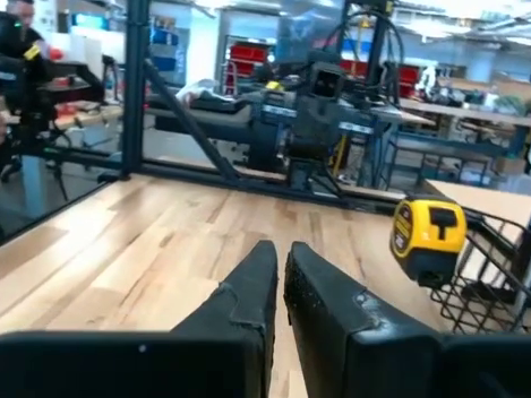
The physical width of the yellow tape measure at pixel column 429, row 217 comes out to 2.8 inches.
